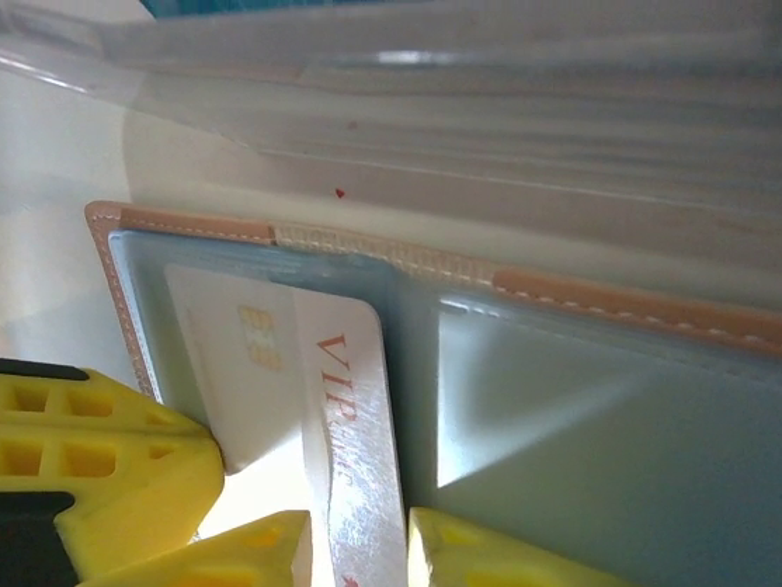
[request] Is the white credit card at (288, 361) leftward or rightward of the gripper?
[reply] left
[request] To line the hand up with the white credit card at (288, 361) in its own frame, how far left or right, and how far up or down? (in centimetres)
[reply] left: 1.3 cm / up: 2.5 cm
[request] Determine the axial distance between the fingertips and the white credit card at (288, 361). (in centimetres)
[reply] about 1.6 cm
